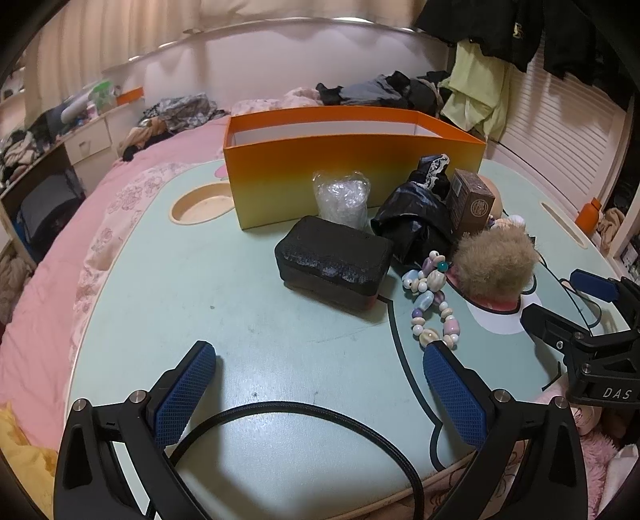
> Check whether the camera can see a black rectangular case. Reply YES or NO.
YES.
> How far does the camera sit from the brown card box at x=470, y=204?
12.5 centimetres.
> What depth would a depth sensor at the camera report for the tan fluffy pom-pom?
11.6 centimetres.
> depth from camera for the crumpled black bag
13.2 centimetres.
